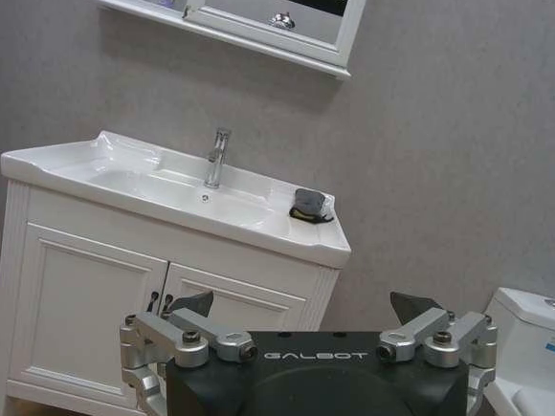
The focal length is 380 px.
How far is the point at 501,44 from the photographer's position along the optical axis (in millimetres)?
1108

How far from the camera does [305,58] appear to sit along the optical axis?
3.403 ft

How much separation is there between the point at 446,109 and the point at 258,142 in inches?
23.73

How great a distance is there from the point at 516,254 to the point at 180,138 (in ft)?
3.966

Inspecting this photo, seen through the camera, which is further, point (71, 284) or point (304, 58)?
point (304, 58)

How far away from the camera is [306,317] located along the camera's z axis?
85.4cm

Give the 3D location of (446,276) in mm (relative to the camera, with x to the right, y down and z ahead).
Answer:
(598, 244, 1295)

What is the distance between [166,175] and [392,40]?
0.802 meters

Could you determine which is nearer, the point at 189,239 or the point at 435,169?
the point at 189,239

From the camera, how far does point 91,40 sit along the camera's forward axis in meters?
1.144

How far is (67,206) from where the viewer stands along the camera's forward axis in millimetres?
803

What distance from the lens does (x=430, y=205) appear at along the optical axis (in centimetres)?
123.6

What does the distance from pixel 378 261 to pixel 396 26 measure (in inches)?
29.84

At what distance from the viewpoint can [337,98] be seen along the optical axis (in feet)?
3.813

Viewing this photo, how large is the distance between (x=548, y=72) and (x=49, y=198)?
1.422 m

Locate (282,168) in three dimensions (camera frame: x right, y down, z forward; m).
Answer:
(0.018, -0.128, 1.227)

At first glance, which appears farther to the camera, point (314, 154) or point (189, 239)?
point (314, 154)

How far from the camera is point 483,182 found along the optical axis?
1209 millimetres

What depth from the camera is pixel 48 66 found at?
3.828 feet

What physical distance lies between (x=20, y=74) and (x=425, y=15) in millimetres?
1257

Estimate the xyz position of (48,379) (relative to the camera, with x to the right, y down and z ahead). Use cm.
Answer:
(-56.6, 42.4, 91.3)
